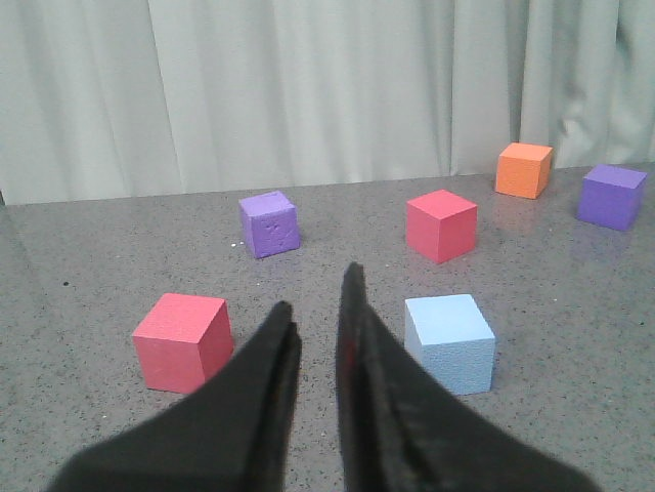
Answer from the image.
Taking the spot at (127,265) as the closer one, how much farther is the spot at (219,182)? Answer in cm. Leave out the unit.
19
How much distance separates the camera from the spot at (459,217)? Answer in cm. Leave out the unit.
59
How far is the spot at (127,265) located from the spot at (219,182)? Answer in cm. Leave out the unit.
24
